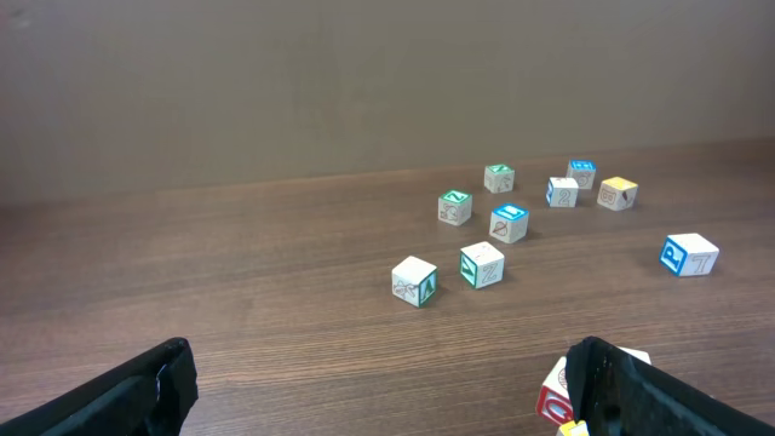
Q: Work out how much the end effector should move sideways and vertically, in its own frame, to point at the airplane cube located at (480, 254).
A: 8.4 cm to the right, 11.8 cm down.
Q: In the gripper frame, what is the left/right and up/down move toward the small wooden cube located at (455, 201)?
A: 7.8 cm to the right, 11.3 cm down.
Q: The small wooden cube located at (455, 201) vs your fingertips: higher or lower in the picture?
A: Higher.
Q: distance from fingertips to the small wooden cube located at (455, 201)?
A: 37.8 cm.
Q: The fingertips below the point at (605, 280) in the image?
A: Yes.
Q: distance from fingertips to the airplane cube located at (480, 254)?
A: 28.2 cm.
